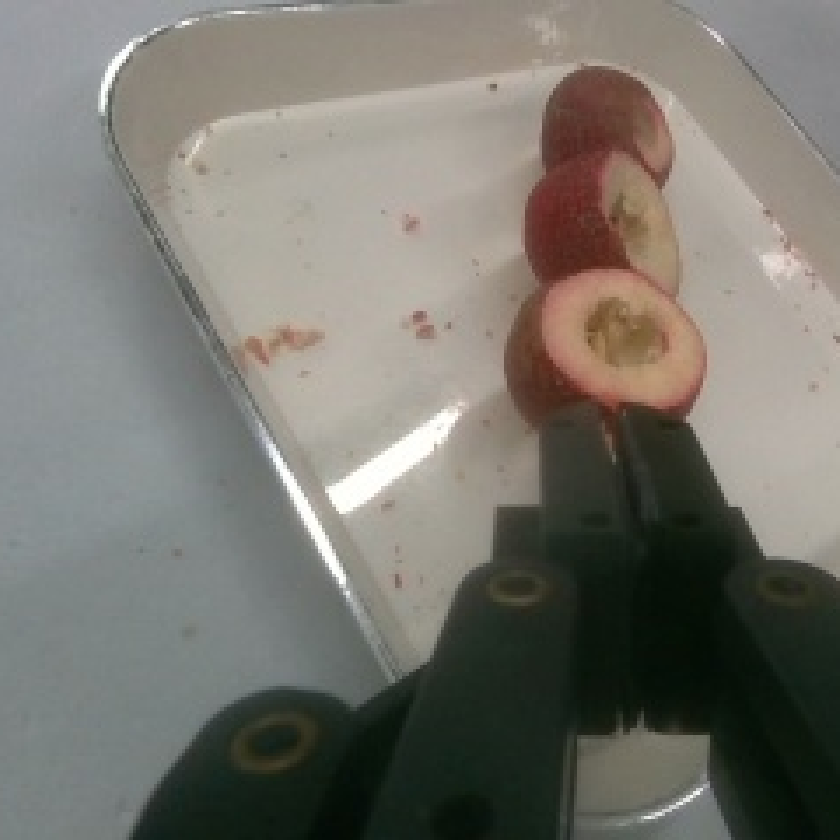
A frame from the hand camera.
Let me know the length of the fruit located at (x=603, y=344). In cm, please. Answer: Around 2.9 cm, longest side.
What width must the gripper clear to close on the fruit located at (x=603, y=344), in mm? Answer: I'd say 20 mm.
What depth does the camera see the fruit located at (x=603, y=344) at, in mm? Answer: 102 mm from the camera.
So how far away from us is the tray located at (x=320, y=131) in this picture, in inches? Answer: The depth is 6.0 in.
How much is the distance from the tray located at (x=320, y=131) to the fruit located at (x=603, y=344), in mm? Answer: Around 88 mm, point to point.
